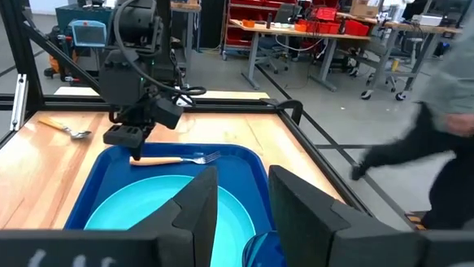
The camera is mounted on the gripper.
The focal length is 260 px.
- how much further does the gripper need to advance to be level with the plate at column 131, row 203
- 11.1 inches
- What's the horizontal offset of the plate at column 131, row 203 from the tool tip in this view?
- 6.2 inches left
- To aim the TCP right at the plate at column 131, row 203, is that up or down in the image?
- down
